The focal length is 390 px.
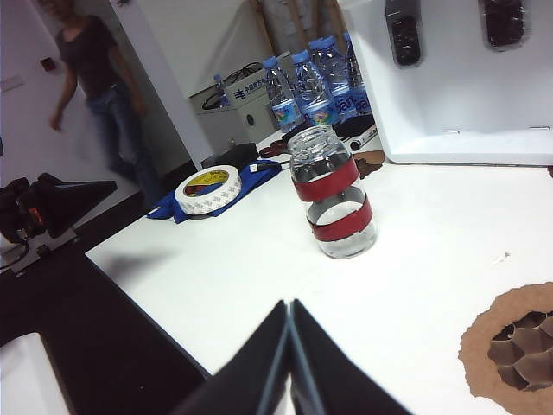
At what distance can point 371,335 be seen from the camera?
308 millimetres

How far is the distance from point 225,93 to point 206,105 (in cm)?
40.2

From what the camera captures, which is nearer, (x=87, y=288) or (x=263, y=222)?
(x=263, y=222)

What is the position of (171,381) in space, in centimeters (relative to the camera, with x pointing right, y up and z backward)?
(-41.2, -65.7, -148.1)

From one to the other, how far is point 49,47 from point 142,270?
12.429 ft

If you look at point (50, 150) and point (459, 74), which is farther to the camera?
point (50, 150)

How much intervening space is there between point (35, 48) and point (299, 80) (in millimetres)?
3678

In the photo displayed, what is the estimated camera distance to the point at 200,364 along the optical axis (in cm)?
36.2

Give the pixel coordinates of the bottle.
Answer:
(333,191)

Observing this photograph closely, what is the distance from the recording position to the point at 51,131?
365.6cm

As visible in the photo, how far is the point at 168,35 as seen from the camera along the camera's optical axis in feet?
7.905

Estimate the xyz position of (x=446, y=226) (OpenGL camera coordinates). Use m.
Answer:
(0.161, -0.020, -0.385)

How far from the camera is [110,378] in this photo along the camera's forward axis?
1.661 metres

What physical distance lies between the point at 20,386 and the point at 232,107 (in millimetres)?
1865

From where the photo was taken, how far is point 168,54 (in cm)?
242.5

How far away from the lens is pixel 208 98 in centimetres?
244.2

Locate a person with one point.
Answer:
(91, 87)

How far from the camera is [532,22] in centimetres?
36.5

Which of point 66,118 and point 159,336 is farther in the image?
point 66,118
